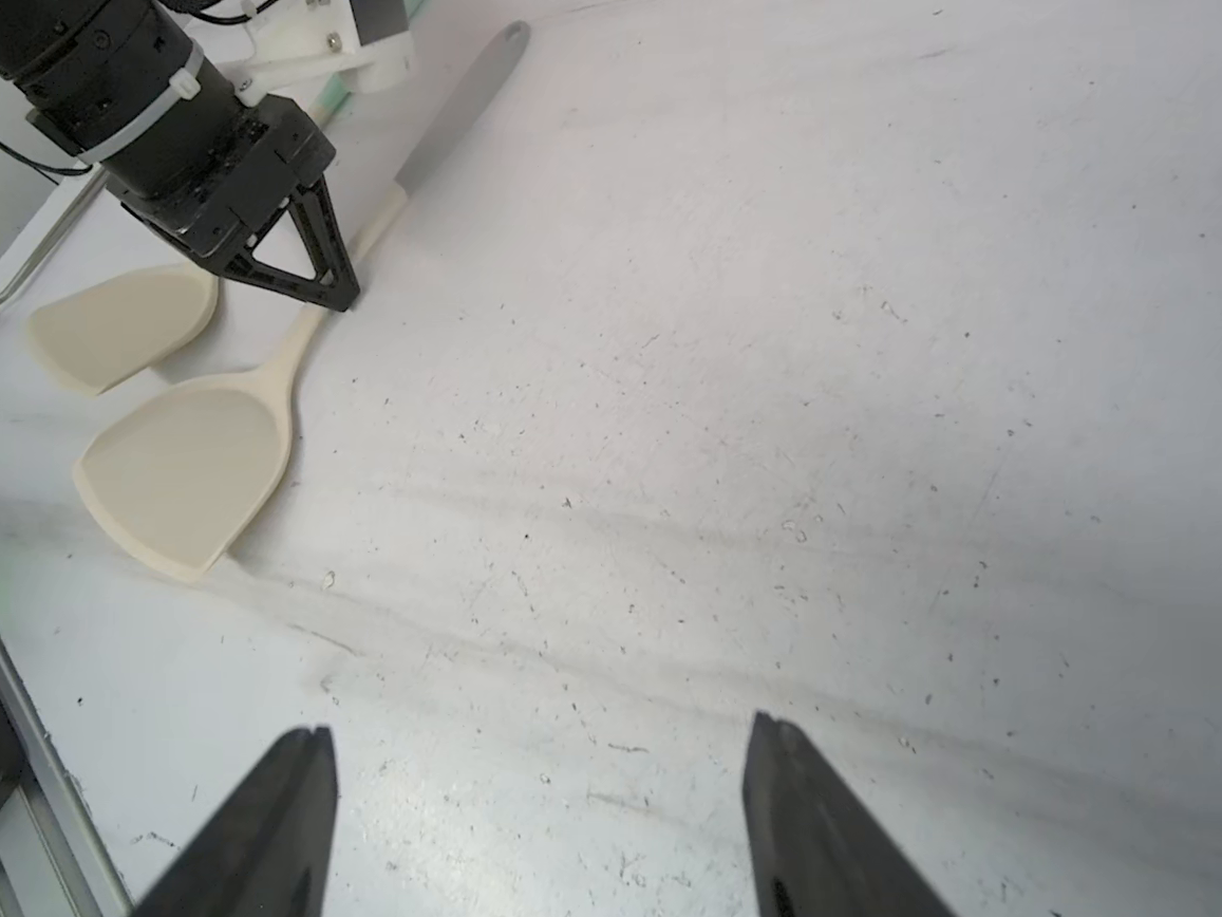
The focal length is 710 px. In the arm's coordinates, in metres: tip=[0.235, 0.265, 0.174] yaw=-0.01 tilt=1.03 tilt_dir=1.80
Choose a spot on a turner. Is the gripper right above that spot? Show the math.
Turner: pixel (176, 476)
Spot straight below the gripper: (717, 783)
Offset right in the image ≈ -0.243 m
Offset up in the image ≈ 0.120 m
Image right, in the arm's axes = (cos(yaw), sin(yaw)) = (cos(-0.01), sin(-0.01)) = (1.000, -0.010)
Image up, in the arm's axes = (-sin(yaw), cos(yaw)) = (0.010, 1.000)
Move = offset right × image right + offset up × image up = -0.243 × (1.000, -0.010) + 0.120 × (0.010, 1.000) = (-0.242, 0.122) m
Target = tip + move = (0.235, 0.265) + (-0.242, 0.122) = (-0.007, 0.387) m
Length of the move = √((-0.242)² + 0.122²) = 0.271 m
Lined up (within 0.02 m)? 0.271 ≥ 0.02, so no
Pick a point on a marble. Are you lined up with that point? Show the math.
Marble: pixel (944, 362)
Spot straight below the gripper: (717, 783)
Offset right in the image ≈ 0.093 m
Offset up in the image ≈ 0.120 m
Image right, in the arm's axes = (cos(yaw), sin(yaw)) = (cos(-0.01), sin(-0.01)) = (1.000, -0.010)
Image up, in the arm's axes = (-sin(yaw), cos(yaw)) = (0.010, 1.000)
Move = offset right × image right + offset up × image up = 0.093 × (1.000, -0.010) + 0.120 × (0.010, 1.000) = (0.094, 0.119) m
Target = tip + move = (0.235, 0.265) + (0.094, 0.119) = (0.329, 0.384) m
Length of the move = √(0.094² + 0.119²) = 0.152 m
Lined up (within 0.02 m)? 0.152 ≥ 0.02, so no
